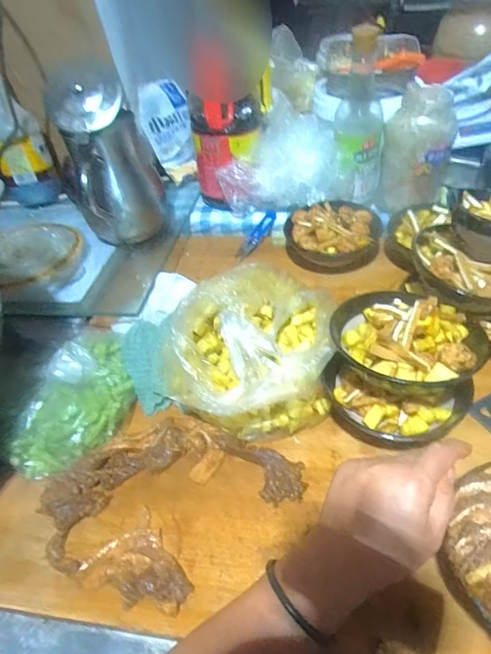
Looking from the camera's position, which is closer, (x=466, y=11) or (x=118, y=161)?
(x=118, y=161)

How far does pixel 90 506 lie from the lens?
0.386 m

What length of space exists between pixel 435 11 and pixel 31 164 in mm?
783

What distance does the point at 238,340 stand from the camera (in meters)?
0.363

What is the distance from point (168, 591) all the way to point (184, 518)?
59mm

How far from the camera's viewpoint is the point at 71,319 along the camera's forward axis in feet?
1.833

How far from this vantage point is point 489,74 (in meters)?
0.684

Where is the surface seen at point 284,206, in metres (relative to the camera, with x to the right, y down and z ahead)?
(0.062, -0.191, 0.681)

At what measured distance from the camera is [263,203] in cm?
68.3

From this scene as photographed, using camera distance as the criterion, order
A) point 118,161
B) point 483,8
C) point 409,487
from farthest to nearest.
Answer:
1. point 483,8
2. point 118,161
3. point 409,487

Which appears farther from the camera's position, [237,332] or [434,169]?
[434,169]

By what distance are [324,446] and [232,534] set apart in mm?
118

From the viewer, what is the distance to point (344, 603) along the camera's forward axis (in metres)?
0.260

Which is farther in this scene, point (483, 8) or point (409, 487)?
point (483, 8)

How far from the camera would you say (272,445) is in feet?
1.363

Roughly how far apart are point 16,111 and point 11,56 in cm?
11.7

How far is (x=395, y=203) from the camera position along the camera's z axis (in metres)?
0.657

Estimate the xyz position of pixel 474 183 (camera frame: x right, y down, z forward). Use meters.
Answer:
(0.359, -0.226, 0.675)

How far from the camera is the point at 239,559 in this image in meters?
0.349

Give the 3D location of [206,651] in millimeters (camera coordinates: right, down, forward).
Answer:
(-24, 201, 265)

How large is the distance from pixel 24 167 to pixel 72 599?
0.623 m

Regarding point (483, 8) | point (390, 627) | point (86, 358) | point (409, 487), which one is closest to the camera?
point (409, 487)

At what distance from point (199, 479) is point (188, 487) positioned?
0.012 m
